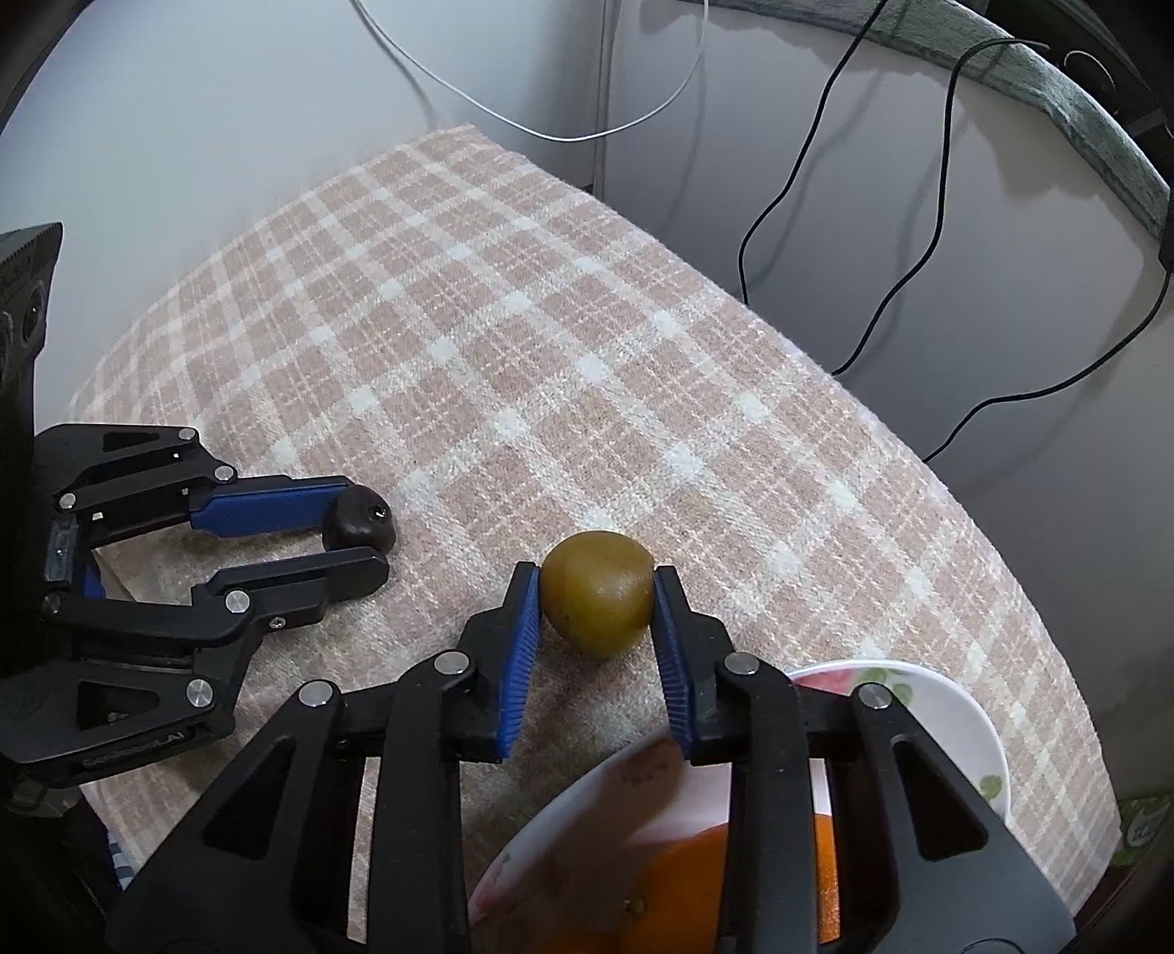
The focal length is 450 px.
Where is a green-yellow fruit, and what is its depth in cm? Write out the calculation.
Position in the image: (596, 577)
Edges: (596, 530), (596, 655)
Size in pixels = 655 - 530 = 125 px
True size ~ 3.3 cm
Depth = focal length * true size / size in pixels = 450 * 3.3 / 125 = 11.9 cm
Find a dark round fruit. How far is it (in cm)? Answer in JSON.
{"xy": [356, 518], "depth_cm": 12.3}
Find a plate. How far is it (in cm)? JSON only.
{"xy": [621, 813], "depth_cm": 8.5}
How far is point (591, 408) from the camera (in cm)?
16.1
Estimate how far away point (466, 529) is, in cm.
14.0
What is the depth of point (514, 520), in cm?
14.2
